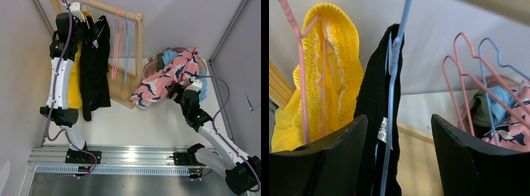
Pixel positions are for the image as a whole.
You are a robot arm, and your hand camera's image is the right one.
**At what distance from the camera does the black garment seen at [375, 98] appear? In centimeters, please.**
~20.5 centimeters

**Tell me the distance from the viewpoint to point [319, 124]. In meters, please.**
~0.232 meters

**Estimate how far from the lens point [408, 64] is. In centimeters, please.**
~52.6 centimeters

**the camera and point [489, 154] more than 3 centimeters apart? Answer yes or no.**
yes

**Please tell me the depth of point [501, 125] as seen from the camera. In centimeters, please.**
~54.0 centimeters

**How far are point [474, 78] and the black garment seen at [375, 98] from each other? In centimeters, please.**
~57.5 centimeters

